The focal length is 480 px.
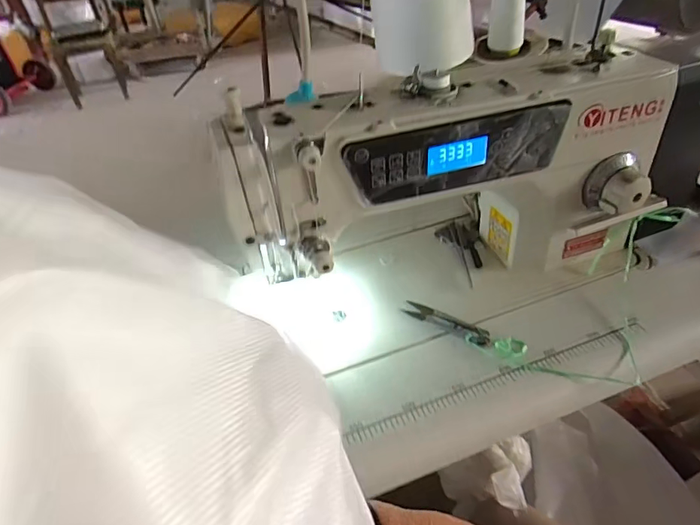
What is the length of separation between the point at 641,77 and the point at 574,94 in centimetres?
7.5

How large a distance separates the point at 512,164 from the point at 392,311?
0.189 meters

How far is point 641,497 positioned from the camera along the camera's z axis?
680 mm

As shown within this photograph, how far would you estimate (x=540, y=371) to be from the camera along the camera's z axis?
0.425 meters

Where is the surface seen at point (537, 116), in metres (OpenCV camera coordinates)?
(0.159, -0.123, 0.399)

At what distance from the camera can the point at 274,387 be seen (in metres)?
0.245

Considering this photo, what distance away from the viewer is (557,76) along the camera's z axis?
42.3 cm

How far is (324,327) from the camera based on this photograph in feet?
1.651

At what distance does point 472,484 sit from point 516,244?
0.296 m

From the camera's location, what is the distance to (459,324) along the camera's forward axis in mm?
473

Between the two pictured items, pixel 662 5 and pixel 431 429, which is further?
pixel 662 5

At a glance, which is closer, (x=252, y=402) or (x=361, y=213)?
(x=252, y=402)

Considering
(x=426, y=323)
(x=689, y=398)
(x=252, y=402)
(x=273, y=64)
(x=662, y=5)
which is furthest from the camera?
(x=273, y=64)

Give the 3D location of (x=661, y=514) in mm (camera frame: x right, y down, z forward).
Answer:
(437, 354, 657)

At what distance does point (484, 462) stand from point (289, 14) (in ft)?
5.957

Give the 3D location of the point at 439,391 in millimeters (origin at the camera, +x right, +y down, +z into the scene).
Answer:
(80, 115, 424)

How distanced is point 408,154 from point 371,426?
0.230 meters

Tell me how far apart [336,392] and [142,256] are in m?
0.201

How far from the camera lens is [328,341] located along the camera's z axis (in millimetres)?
493

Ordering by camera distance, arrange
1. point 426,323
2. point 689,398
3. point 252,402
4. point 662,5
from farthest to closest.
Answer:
point 662,5 → point 689,398 → point 426,323 → point 252,402

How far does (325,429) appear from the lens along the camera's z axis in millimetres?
248

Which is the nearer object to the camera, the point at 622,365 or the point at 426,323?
the point at 622,365

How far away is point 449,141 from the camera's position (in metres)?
0.388
